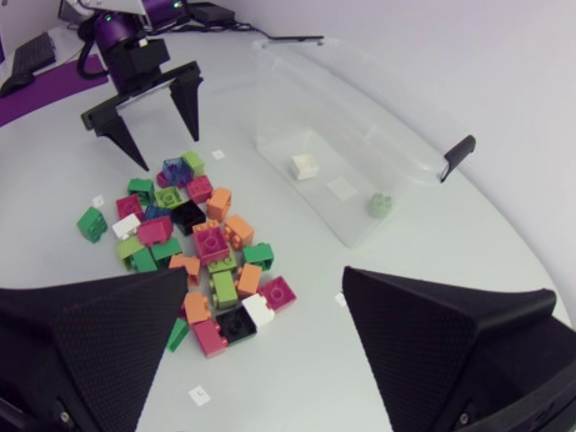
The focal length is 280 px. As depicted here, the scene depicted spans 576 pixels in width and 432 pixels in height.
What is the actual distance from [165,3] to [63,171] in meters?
0.302

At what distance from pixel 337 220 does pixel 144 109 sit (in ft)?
1.364

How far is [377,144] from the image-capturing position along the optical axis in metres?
0.241

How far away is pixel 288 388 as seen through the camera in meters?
0.253

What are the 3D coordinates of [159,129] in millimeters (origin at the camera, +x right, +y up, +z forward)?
(-224, 151, 443)

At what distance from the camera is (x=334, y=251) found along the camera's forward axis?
0.368 metres

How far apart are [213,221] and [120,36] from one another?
0.827 ft

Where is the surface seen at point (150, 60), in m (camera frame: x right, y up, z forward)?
(-0.136, 0.155, 0.229)

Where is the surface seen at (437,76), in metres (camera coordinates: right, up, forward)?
(0.350, 0.311, 0.529)

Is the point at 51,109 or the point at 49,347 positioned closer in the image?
the point at 49,347

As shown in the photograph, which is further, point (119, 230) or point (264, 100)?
point (264, 100)

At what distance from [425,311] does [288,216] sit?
1.086 ft

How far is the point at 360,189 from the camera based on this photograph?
305 mm

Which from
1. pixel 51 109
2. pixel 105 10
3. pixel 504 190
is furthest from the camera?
pixel 504 190

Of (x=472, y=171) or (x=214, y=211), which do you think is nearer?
(x=214, y=211)

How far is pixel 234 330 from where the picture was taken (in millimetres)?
259

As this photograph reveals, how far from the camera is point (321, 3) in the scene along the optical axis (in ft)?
2.124

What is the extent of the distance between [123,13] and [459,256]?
0.597 meters

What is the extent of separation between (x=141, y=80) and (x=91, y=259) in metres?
0.221

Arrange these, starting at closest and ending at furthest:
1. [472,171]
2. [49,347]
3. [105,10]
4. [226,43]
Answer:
[49,347] < [105,10] < [472,171] < [226,43]

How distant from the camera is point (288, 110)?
336 mm

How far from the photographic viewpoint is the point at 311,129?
1.048ft

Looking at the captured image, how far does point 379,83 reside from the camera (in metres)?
0.388
